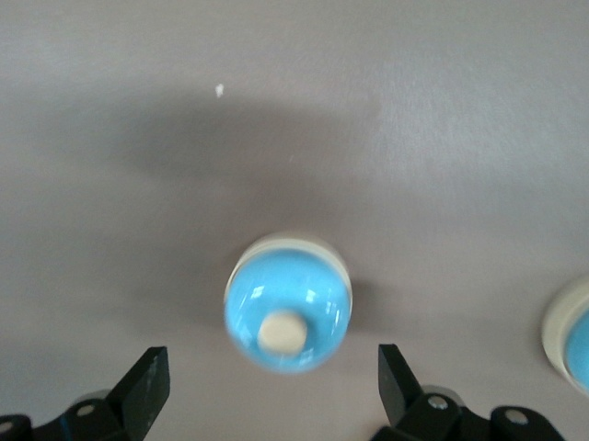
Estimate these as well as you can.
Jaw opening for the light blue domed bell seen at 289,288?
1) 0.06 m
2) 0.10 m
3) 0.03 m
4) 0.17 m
1
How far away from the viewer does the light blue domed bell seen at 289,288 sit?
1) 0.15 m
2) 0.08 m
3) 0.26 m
1
